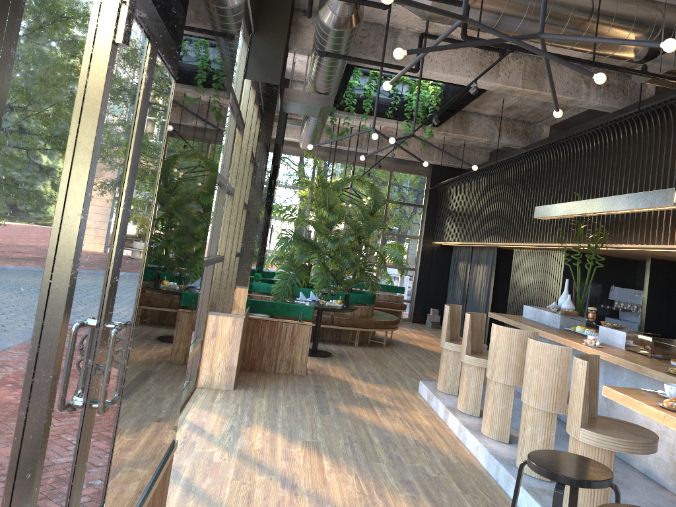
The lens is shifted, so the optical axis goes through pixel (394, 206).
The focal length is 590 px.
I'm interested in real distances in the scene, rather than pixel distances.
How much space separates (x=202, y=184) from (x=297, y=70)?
8.14 meters

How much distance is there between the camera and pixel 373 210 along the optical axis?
11071 millimetres

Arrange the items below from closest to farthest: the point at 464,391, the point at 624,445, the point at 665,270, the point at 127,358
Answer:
the point at 127,358 → the point at 624,445 → the point at 464,391 → the point at 665,270

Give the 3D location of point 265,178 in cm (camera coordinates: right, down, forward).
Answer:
(-138, -30, 629)

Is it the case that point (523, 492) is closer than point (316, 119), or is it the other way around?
point (523, 492)

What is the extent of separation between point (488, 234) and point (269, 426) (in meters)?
6.58

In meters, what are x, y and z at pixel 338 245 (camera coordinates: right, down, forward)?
(-0.97, 0.68, 10.26)

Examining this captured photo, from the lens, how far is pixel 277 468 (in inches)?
165

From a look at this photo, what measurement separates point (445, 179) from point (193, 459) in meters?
11.4

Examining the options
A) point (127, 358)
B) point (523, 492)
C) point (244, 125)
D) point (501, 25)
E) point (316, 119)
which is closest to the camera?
point (127, 358)

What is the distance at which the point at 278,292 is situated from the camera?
32.3 ft

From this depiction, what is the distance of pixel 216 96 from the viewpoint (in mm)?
2064

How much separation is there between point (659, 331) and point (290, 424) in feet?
17.2

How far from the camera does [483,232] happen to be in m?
11.2

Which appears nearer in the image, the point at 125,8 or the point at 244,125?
the point at 125,8

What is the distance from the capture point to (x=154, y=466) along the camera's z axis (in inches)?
75.1

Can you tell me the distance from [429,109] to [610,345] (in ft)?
16.3

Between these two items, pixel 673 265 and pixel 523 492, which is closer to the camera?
pixel 523 492

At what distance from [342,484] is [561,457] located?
1.72 metres

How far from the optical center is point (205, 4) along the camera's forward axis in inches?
63.7

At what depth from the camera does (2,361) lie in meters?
1.29

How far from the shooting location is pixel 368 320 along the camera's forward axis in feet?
32.5

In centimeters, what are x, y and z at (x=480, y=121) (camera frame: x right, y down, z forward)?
(162, -160, 1099)
